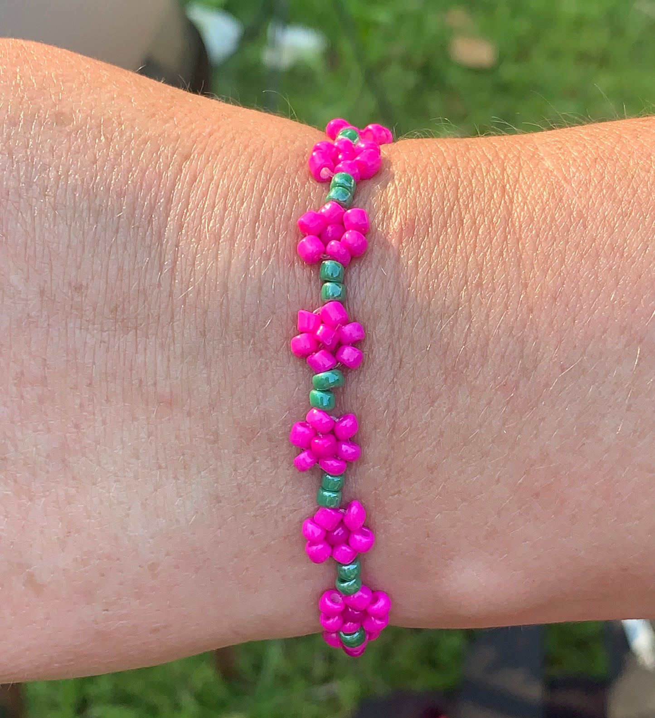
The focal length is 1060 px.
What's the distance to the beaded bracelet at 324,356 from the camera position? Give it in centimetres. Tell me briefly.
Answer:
The distance from the camera to the beaded bracelet at 324,356 is 11.6 cm.
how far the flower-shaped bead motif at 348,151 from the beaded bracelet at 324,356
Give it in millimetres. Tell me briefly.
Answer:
The flower-shaped bead motif at 348,151 and the beaded bracelet at 324,356 are 25 mm apart.
